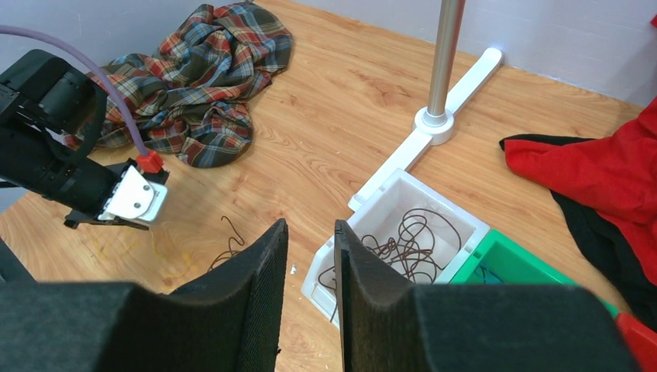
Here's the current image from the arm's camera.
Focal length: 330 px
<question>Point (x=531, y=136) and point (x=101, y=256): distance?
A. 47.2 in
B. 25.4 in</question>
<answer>B. 25.4 in</answer>
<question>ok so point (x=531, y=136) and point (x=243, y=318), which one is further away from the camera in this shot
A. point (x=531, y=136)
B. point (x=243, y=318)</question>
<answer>A. point (x=531, y=136)</answer>
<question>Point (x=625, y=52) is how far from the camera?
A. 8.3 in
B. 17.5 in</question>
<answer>B. 17.5 in</answer>
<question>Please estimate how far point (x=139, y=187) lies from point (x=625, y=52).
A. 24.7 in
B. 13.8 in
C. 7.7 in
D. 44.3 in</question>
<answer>A. 24.7 in</answer>
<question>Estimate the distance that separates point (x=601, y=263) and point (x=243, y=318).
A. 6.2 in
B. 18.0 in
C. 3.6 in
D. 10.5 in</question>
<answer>B. 18.0 in</answer>
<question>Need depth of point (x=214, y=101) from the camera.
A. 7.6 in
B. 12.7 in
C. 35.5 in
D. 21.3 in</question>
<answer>D. 21.3 in</answer>
